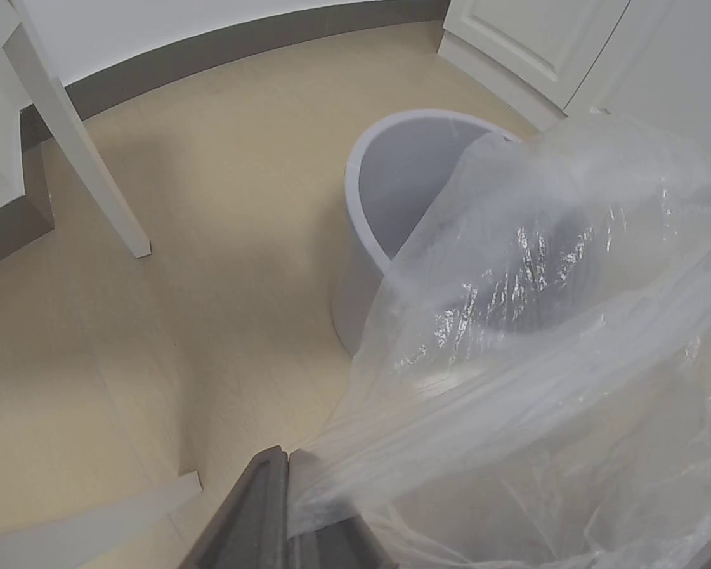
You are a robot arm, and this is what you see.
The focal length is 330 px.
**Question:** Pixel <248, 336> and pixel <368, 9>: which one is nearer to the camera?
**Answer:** Pixel <248, 336>

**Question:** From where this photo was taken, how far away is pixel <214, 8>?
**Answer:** 21.4 in

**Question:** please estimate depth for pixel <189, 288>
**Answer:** 16.4 in

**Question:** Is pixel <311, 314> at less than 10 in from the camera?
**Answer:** No

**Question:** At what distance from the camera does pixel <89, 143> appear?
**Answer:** 9.8 in

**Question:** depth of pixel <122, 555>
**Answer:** 9.8 in

